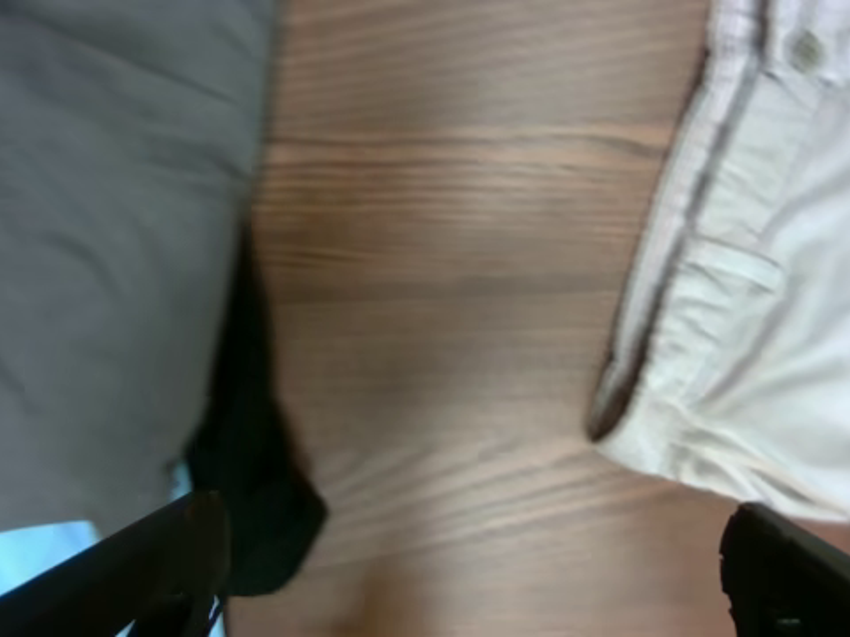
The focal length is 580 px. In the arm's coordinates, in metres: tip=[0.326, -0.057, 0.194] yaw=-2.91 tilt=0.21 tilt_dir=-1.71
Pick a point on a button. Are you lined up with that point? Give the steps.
Button: pixel (806, 50)
Where the gripper would land: (448, 282)
Error right in the picture ≈ 0.171 m
Error up in the picture ≈ 0.113 m
Picture right, in the arm's axes = (cos(yaw), sin(yaw)) = (cos(-2.91), sin(-2.91)) = (-0.973, -0.230)
Picture up, in the arm's axes = (-sin(yaw), cos(yaw)) = (0.230, -0.973)
Move = error right × picture right + error up × picture up = 0.171 × (-0.973, -0.230) + 0.113 × (0.230, -0.973) = (-0.140, -0.149) m
Target = tip + move = (0.326, -0.057) + (-0.140, -0.149) = (0.186, -0.206) m
Distance to move = √((-0.140)² + (-0.149)²) = 0.204 m
Lined up (within 0.02 m)? 0.204 ≥ 0.02, so no
